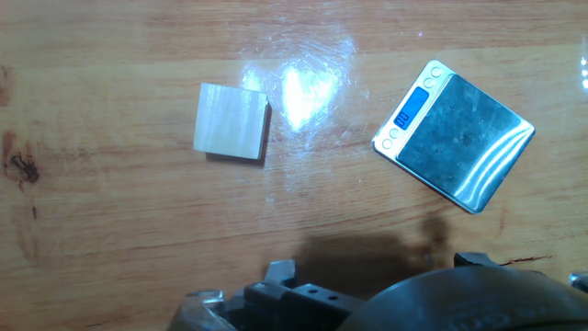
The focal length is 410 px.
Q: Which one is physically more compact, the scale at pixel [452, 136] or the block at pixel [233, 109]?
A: The block
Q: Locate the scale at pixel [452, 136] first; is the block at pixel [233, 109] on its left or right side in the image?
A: Left
